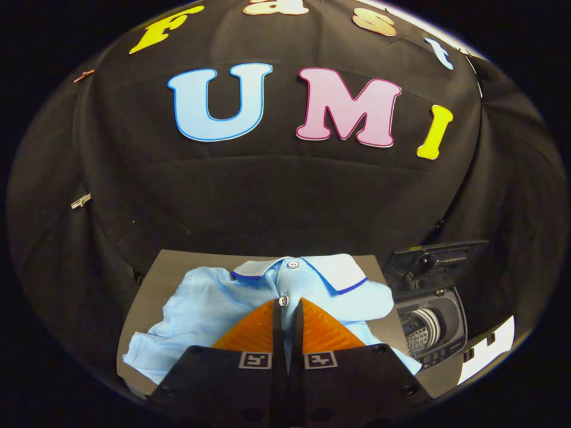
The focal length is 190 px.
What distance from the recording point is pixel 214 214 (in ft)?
2.290

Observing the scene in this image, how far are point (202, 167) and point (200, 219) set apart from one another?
244 millimetres

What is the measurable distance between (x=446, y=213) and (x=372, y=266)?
3.135ft

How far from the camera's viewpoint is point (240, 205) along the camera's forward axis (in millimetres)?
695

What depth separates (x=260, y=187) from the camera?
2.173ft

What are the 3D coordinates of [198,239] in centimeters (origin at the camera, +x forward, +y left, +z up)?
(76.7, 38.0, -12.7)

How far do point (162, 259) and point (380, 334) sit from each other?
0.384 meters

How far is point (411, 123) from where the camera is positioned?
517mm

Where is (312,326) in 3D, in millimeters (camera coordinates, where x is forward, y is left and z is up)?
(95, -16, -78)

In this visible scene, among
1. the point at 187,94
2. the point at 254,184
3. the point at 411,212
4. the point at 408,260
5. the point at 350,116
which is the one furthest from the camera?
the point at 411,212

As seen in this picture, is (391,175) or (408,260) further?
(391,175)

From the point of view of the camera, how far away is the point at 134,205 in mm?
598

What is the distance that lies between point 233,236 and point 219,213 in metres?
0.150

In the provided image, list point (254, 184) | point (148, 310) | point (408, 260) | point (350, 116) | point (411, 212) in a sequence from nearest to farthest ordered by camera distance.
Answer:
point (148, 310) → point (408, 260) → point (350, 116) → point (254, 184) → point (411, 212)

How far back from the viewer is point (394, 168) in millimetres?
655

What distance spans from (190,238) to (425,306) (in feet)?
3.066

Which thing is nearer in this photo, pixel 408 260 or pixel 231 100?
pixel 408 260

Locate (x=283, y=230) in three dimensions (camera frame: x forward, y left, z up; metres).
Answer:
(0.816, 0.009, -0.083)

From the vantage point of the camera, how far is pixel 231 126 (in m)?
0.494

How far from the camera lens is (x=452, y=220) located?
0.777 meters

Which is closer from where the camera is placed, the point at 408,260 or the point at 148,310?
the point at 148,310

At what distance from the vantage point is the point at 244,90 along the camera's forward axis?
1.379ft

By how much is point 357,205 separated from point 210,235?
63.7cm
